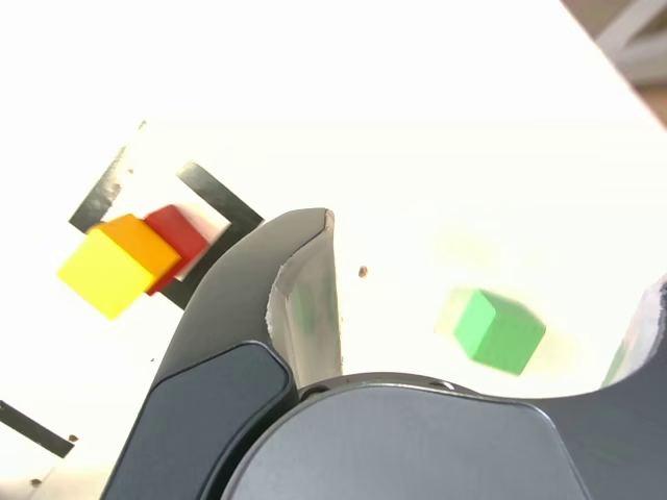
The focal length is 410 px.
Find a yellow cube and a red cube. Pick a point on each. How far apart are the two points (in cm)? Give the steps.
Yellow cube: pixel (121, 257), depth: about 21.6 cm
Red cube: pixel (168, 221), depth: about 26.6 cm
Gap in the image plane: about 2.4 cm
Depth gap = 26.6 - 21.6 = 5.0 cm
Total distance = sqrt(gap in the image plane^2 + depth gap^2) = sqrt(2.4^2 + 5.0^2) = 5.5 cm
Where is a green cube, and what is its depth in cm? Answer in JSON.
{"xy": [498, 333], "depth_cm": 27.4}
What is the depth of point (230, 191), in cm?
28.6
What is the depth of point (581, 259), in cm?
29.7
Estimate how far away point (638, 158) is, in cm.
27.7
